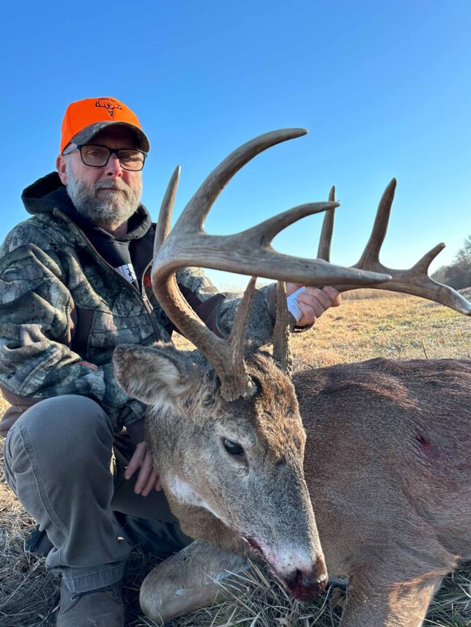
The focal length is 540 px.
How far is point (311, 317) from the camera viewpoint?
343 cm

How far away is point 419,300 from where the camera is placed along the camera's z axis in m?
24.0

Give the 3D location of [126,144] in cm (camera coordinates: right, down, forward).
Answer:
(-85, -132, 420)

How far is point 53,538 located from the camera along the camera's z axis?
298 centimetres

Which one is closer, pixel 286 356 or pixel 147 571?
pixel 286 356

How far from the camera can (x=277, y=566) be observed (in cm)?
233

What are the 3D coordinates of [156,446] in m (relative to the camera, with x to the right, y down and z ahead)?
(-0.45, 0.77, 3.11)

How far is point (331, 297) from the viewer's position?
11.3 ft

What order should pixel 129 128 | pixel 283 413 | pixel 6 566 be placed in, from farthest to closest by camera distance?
pixel 129 128, pixel 6 566, pixel 283 413

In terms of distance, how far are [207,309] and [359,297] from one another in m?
27.7

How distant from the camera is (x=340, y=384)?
11.5 feet

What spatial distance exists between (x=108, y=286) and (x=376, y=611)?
2481 mm

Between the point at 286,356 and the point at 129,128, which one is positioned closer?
the point at 286,356

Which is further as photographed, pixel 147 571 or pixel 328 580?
pixel 147 571

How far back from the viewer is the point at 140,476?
125 inches

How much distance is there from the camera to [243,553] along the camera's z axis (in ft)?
9.82

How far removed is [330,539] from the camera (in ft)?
9.49

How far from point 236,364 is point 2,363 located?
1.37 metres

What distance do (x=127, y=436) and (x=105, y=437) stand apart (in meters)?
0.60

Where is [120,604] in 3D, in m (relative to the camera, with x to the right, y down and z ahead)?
(-0.63, 1.60, 2.98)

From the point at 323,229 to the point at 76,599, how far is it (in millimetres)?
2609

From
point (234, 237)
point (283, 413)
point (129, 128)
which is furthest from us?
point (129, 128)

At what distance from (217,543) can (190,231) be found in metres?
1.80
